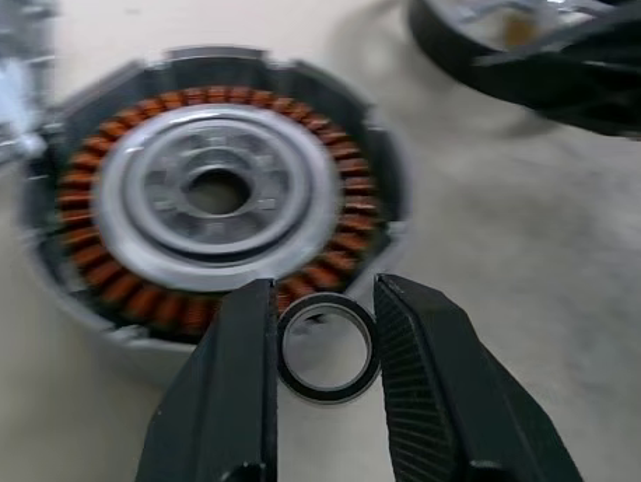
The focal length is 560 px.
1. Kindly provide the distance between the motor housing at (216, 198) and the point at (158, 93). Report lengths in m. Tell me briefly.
About 0.037 meters apart.
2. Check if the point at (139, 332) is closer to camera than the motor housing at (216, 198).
yes
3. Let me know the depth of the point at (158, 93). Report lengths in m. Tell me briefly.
Somewhere near 0.152 meters.
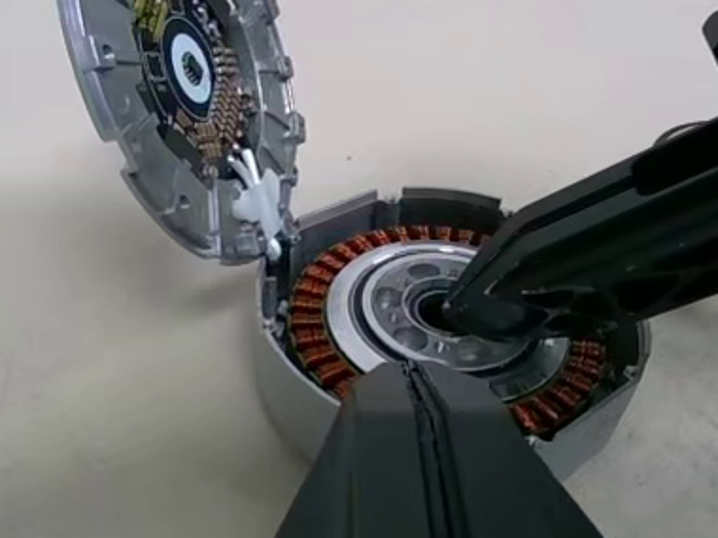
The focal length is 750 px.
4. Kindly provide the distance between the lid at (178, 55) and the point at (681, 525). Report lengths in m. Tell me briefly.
About 0.150 meters apart.
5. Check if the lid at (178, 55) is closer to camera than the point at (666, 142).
no
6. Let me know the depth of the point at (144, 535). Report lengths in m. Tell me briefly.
Somewhere near 0.147 meters.
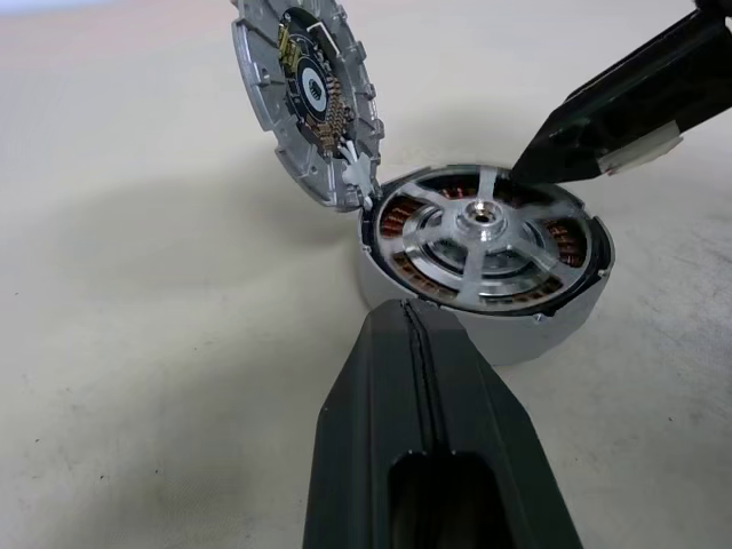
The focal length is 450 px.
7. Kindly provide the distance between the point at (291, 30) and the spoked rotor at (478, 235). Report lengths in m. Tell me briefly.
About 0.095 meters apart.
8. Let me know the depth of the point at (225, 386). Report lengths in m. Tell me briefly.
Somewhere near 0.148 meters.
